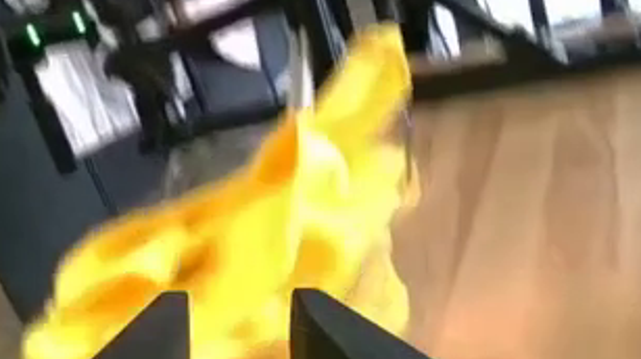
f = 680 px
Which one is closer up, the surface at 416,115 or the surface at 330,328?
The surface at 330,328.
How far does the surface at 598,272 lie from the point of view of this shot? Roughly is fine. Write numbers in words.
Forty-one centimetres.
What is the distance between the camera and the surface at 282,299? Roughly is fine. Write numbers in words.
Twenty-eight centimetres.
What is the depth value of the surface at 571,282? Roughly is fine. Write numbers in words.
Forty-one centimetres.
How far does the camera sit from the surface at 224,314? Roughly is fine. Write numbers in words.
Twenty-six centimetres.
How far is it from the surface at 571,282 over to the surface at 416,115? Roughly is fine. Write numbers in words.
Thirty-six centimetres.
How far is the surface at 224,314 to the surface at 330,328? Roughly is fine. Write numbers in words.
Eighteen centimetres.
